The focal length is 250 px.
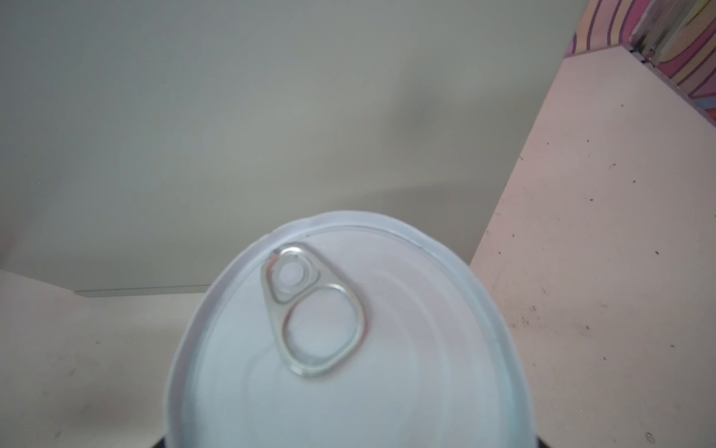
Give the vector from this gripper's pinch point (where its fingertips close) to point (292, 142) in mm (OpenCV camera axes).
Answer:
(-24, -88, 30)

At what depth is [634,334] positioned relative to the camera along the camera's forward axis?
0.215m

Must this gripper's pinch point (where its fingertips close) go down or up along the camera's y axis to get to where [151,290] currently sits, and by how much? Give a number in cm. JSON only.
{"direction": "down", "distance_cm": 3.4}

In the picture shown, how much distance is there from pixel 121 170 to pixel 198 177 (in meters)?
0.044

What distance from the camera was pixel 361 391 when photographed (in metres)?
0.076

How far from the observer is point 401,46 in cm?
8.8

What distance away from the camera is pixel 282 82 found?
0.100 meters

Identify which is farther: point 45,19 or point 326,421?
point 45,19

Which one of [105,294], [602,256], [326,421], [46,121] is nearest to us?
[326,421]

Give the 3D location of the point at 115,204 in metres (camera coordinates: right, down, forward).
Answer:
(-0.159, -0.013, 0.175)

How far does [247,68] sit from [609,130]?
438mm

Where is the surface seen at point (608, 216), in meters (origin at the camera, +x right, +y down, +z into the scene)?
(0.282, -0.007, 0.267)

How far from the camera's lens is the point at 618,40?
41.3 centimetres

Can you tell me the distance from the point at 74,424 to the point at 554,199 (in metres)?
0.604

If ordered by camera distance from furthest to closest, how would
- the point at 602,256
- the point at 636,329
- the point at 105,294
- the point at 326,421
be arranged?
the point at 105,294 > the point at 602,256 > the point at 636,329 > the point at 326,421

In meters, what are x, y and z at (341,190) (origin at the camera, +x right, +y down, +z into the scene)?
(-0.001, -0.019, 0.155)

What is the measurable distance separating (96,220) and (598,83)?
0.611 m

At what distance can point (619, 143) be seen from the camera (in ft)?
1.001

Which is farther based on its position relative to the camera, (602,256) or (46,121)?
(602,256)

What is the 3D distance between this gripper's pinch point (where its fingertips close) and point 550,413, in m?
0.221

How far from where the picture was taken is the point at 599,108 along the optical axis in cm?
33.8

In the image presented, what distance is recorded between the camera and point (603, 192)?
0.919 feet

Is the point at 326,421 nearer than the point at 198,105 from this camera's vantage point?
Yes

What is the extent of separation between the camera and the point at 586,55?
39.4 centimetres

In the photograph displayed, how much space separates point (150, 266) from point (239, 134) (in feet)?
0.755

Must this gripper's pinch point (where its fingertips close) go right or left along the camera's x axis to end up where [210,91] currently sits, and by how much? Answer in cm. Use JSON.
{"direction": "left", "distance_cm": 5.4}

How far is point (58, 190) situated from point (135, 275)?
163 mm
